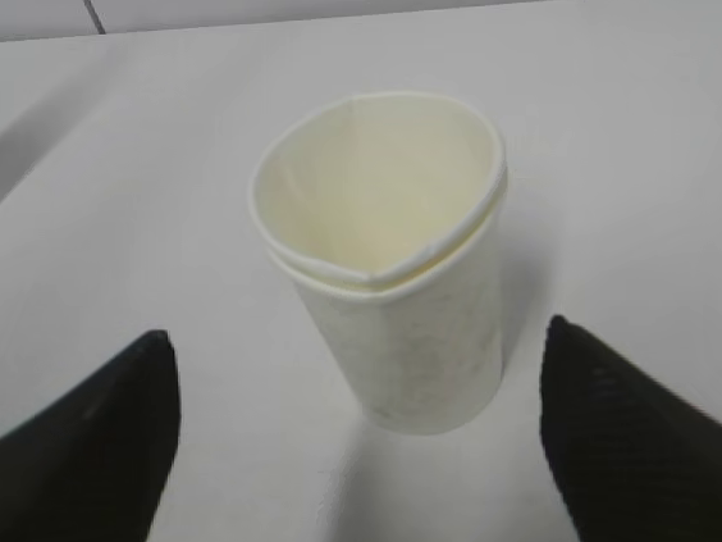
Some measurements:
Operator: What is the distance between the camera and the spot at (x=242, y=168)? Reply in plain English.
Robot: It's about 35.0 centimetres away.
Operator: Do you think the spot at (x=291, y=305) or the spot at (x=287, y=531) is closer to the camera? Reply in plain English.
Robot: Closer: the spot at (x=287, y=531)
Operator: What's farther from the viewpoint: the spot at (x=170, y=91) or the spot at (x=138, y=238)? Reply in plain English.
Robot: Probably the spot at (x=170, y=91).
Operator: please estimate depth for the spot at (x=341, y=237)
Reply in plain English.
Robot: Roughly 20.5 centimetres.
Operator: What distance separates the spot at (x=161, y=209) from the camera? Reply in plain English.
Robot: The spot at (x=161, y=209) sits about 33.9 centimetres away.
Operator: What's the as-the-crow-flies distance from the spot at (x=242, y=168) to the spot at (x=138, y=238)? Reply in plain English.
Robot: Close to 6.8 centimetres.
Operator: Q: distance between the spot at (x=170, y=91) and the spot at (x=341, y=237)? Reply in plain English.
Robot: Estimated: 29.3 centimetres.
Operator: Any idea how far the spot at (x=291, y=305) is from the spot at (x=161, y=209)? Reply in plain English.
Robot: Roughly 11.7 centimetres in a straight line.
